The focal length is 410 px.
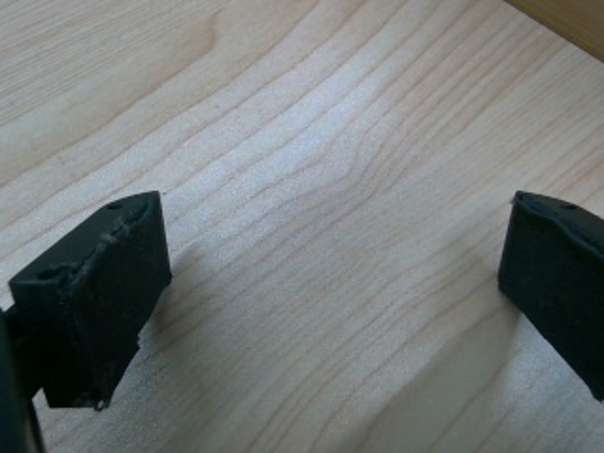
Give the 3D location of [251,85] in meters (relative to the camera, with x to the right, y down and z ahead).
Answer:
(-0.015, -0.042, 0.124)

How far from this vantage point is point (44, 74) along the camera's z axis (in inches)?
4.96

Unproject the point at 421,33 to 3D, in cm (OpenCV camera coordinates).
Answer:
(3.9, -6.3, 13.2)

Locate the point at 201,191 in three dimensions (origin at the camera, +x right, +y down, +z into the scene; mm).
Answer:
(-27, -9, 109)

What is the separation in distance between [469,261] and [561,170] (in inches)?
1.58

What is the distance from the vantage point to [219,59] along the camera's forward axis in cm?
12.8

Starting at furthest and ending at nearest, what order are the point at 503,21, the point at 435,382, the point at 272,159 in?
the point at 503,21 → the point at 272,159 → the point at 435,382

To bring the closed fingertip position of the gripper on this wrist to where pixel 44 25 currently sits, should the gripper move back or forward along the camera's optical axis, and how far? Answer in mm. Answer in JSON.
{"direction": "forward", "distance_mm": 23}

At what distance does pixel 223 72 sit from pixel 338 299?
0.255 feet

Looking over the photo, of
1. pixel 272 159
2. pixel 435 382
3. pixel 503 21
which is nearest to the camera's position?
pixel 435 382

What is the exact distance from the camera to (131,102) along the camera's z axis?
0.398ft

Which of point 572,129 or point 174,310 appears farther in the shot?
point 572,129

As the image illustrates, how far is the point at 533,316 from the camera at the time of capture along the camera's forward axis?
81 millimetres

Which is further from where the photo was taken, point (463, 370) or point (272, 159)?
point (272, 159)

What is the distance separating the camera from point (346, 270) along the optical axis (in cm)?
10.0

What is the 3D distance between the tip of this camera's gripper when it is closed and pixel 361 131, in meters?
0.030

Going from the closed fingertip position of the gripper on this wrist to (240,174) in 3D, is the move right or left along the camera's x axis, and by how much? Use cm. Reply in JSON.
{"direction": "left", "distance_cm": 2.8}

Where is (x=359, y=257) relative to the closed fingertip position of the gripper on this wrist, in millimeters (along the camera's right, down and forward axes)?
(3, 6, -10)

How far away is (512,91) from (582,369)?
0.283ft

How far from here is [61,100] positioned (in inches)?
4.79

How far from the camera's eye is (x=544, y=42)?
5.15 inches

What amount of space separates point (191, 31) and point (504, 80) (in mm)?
100

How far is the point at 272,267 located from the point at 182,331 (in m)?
0.026

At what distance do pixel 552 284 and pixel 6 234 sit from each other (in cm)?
12.5

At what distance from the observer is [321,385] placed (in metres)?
0.090

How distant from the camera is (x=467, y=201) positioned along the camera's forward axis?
10.8cm

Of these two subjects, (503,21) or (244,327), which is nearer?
(244,327)
